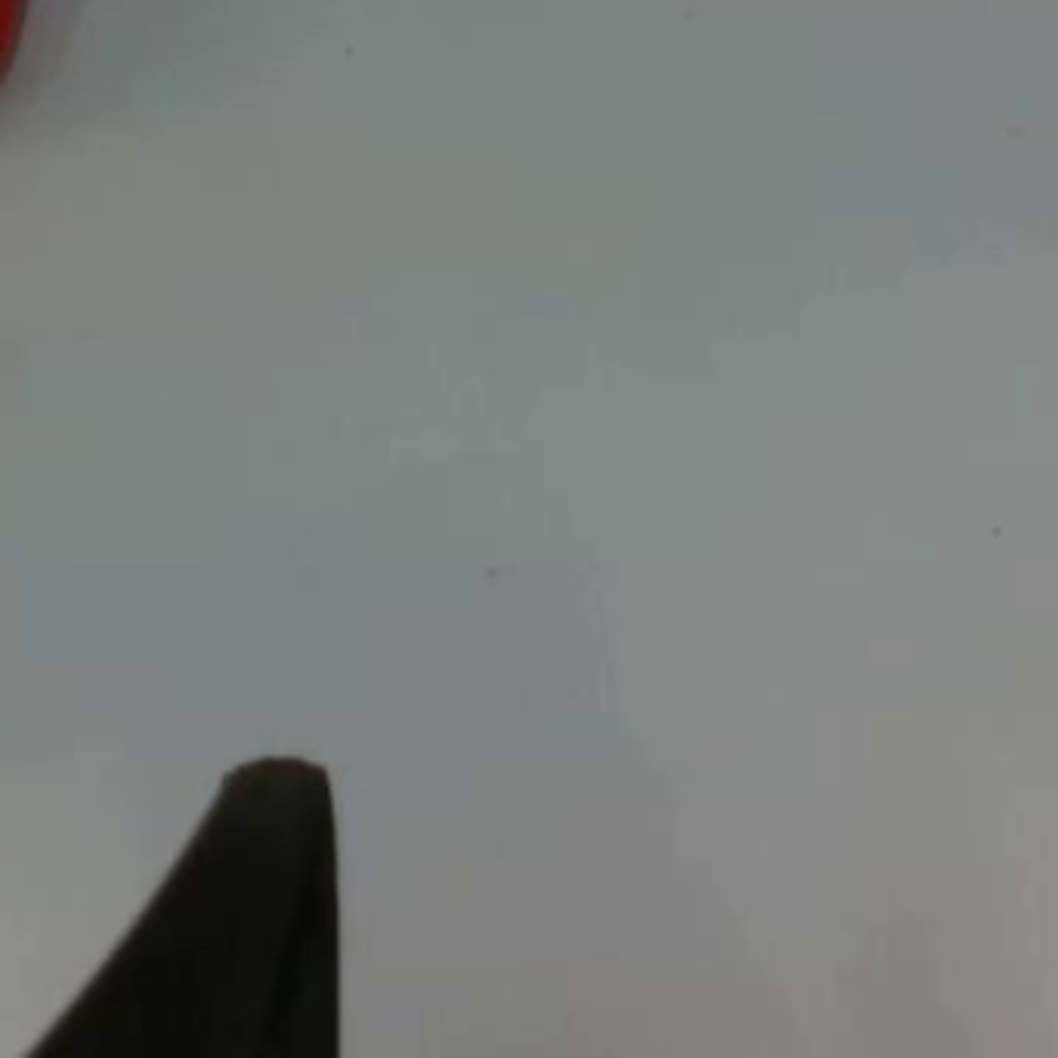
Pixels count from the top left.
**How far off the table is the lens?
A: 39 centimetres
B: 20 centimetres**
A

